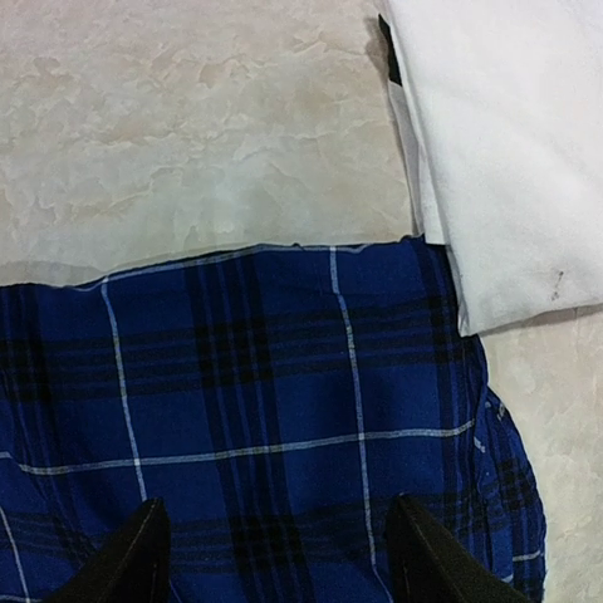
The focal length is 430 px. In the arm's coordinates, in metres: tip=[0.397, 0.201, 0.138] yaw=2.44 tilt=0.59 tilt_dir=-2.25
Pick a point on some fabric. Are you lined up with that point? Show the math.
Fabric: at (273, 390)
Going straight down, the gripper lands at: (280, 438)
Offset right in the image ≈ -0.003 m
Offset up in the image ≈ 0.025 m
Image right, in the arm's axes = (cos(yaw), sin(yaw)) = (cos(2.44), sin(2.44)) = (-0.764, 0.645)
Image up, in the arm's axes = (-sin(yaw), cos(yaw)) = (-0.645, -0.764)
Move = offset right · image right + offset up · image up = -0.003 · (-0.764, 0.645) + 0.025 · (-0.645, -0.764) = (-0.014, -0.021) m
Target = tip + move = (0.397, 0.201) + (-0.014, -0.021) = (0.383, 0.180) m
Length of the move = √((-0.014)² + (-0.021)²) = 0.025 m
Lined up (within 0.02 m)? 0.025 ≥ 0.02, so no
